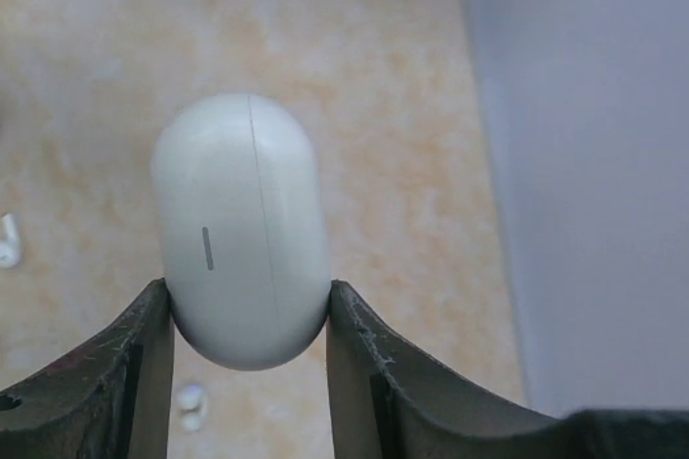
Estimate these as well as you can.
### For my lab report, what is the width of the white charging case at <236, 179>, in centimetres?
3.7

